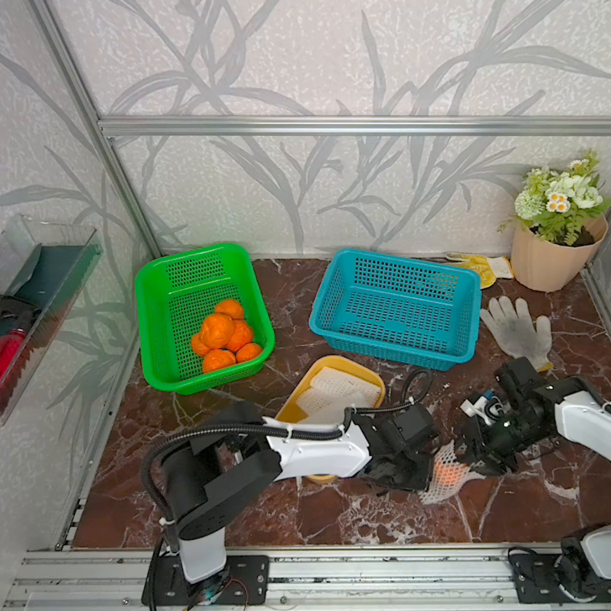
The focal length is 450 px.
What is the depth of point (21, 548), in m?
0.777
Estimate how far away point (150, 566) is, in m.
0.723
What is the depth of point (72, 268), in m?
0.708
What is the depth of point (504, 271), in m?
1.183
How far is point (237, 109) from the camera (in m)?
0.951
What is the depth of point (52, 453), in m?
0.850
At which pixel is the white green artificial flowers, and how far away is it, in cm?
(563, 205), 88.3 cm
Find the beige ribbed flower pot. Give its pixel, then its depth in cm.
(540, 263), 107.5 cm
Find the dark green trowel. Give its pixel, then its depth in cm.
(62, 273), 70.0 cm
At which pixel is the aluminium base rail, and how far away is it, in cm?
(458, 605), 73.7 cm
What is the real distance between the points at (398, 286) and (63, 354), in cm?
73.5
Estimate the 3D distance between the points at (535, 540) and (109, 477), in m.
0.794
